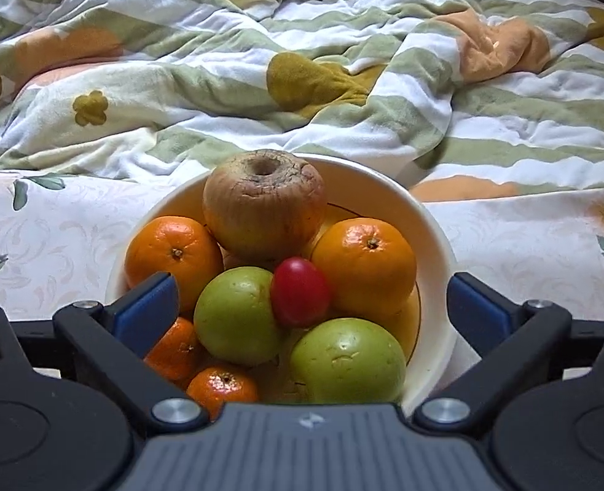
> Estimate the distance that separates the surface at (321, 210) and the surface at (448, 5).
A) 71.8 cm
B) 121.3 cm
A)
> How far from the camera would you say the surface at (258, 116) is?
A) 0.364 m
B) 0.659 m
B)
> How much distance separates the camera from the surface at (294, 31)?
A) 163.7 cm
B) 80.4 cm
B)
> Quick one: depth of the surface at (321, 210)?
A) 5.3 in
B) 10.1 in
B)
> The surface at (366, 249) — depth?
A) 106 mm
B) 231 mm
B)
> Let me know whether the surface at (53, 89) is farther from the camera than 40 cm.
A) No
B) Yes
B)
